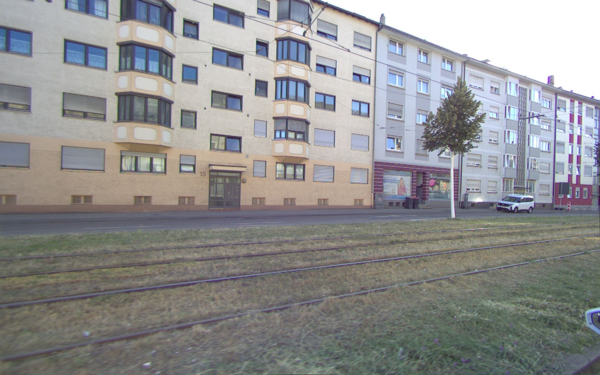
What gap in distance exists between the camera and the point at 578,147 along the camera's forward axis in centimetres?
4499

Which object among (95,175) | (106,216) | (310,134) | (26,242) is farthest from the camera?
(310,134)

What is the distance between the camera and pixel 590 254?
7.63m

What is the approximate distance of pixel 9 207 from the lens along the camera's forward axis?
1544 cm

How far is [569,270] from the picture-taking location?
5.83m

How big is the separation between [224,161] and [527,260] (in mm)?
17442

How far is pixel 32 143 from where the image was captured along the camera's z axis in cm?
1590

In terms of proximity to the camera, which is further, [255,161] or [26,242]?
[255,161]

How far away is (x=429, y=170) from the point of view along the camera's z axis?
31.1 metres

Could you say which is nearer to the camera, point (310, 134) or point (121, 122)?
point (121, 122)

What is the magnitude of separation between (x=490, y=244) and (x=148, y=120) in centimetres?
1767

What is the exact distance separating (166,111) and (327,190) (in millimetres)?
12929

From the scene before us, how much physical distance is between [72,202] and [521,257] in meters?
20.1

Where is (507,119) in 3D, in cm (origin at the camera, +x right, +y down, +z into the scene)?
(2426, -792, 3636)

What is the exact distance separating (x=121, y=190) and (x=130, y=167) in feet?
4.36

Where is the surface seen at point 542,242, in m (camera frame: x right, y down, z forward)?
(7.55, 1.59, 9.68)

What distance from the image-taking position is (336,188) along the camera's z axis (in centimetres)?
2527

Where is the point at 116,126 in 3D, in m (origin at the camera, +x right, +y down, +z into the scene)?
(-10.62, -3.45, 17.53)

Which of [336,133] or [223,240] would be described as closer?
[223,240]

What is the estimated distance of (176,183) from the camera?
19.3m

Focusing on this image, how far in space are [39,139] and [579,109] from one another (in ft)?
203

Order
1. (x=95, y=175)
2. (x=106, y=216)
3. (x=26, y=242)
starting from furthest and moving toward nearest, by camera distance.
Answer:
1. (x=95, y=175)
2. (x=106, y=216)
3. (x=26, y=242)

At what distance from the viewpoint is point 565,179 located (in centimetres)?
4356
